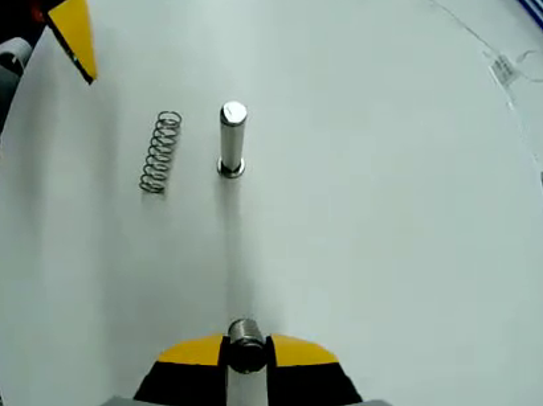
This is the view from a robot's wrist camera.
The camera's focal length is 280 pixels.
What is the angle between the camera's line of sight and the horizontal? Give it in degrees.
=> 71°
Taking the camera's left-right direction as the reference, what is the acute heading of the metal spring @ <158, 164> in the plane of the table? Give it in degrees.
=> 84°
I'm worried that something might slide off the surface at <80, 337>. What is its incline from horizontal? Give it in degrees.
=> 0°
